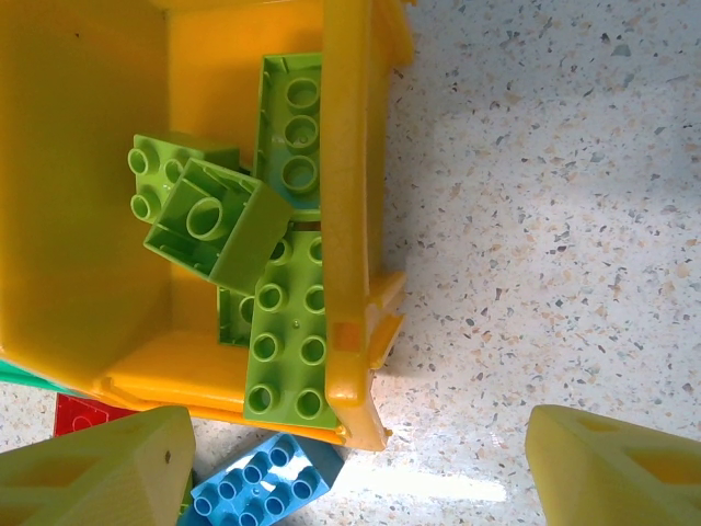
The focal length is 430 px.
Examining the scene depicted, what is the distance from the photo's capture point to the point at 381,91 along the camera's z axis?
15.6 centimetres

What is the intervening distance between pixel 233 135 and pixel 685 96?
166 millimetres

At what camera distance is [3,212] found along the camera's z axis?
0.418 feet

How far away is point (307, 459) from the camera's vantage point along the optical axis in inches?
6.89

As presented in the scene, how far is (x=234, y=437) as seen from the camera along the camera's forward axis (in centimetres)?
20.7

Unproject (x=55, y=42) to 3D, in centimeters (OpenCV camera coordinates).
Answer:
(-9.7, -7.4, 13.9)

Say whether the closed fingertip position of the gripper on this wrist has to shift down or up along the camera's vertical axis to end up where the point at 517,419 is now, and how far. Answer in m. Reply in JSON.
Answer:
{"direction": "down", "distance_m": 0.025}

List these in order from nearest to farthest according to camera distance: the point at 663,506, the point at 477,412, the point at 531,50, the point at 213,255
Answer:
the point at 663,506
the point at 213,255
the point at 531,50
the point at 477,412

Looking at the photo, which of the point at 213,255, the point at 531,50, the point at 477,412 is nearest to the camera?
the point at 213,255

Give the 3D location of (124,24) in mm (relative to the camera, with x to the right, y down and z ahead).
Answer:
(-87, -93, 163)

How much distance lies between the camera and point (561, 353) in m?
0.161

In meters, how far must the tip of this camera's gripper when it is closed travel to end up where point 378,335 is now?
0.031

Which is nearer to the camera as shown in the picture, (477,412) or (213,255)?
(213,255)

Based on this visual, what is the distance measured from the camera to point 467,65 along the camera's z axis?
0.158 metres

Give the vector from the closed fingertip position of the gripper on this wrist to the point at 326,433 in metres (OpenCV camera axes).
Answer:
(-0.010, 0.023, 0.056)

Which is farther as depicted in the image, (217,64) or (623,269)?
(217,64)

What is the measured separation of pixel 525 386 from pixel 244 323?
0.117 m

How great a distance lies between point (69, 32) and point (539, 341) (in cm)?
20.0

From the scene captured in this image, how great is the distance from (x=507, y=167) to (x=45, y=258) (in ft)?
0.535

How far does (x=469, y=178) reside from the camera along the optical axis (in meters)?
0.163

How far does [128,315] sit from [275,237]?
84 millimetres

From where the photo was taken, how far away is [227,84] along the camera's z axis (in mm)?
181

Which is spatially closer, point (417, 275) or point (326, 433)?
point (326, 433)

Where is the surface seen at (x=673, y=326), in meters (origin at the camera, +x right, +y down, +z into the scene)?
(0.113, 0.021, 0.150)

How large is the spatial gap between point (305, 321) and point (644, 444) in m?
0.094

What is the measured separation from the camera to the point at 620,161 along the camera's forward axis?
0.148m

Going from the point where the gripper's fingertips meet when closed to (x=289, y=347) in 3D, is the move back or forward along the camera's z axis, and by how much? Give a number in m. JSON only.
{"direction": "forward", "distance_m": 0.045}
